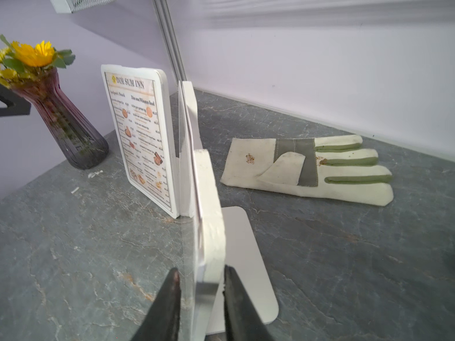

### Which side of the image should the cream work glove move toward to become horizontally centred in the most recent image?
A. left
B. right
A. left

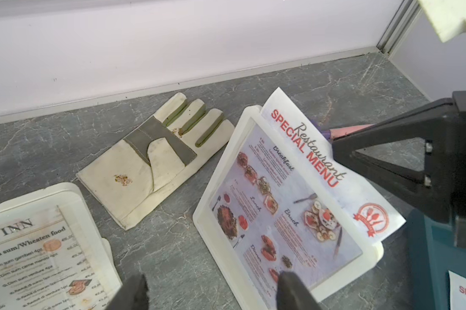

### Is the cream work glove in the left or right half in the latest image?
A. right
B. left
B. left

